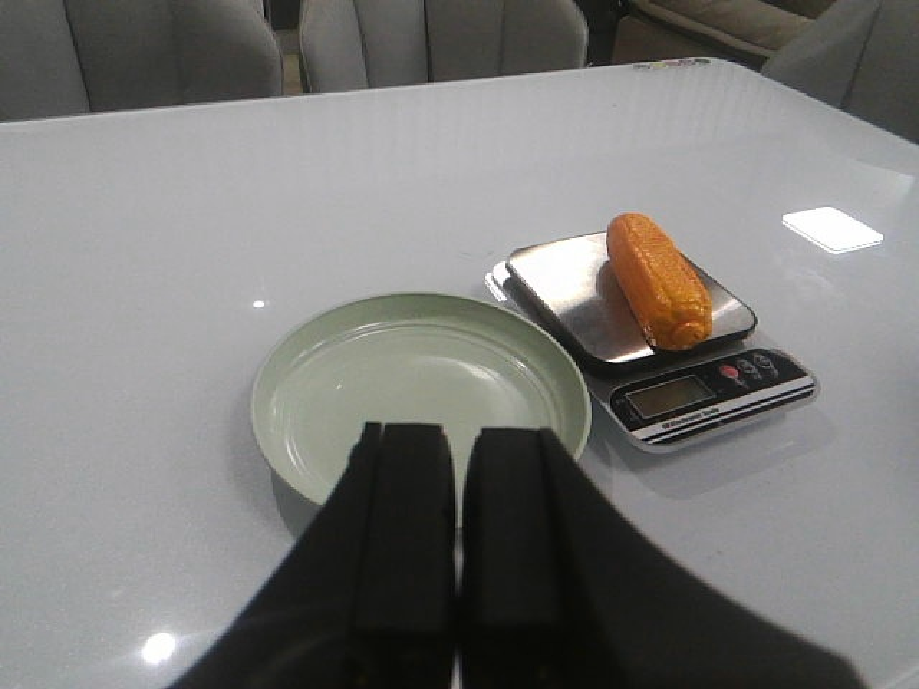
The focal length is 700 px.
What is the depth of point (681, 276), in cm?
44.4
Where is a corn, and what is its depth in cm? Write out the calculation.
Pixel: (668, 297)
Opposite edges: (626, 296), (688, 265)
Size in pixels = √((688 − 626)² + (296 − 265)²) = 69 px
Actual size ≈ 4.3 cm
Depth = focal length × actual size ÷ size in pixels = 700 × 4.3 ÷ 69 = 43.6 cm
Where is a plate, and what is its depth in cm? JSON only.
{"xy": [461, 365], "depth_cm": 46.6}
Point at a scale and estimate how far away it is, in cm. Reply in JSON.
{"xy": [671, 401], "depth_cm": 42.8}
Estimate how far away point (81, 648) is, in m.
0.314
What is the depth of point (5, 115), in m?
0.949
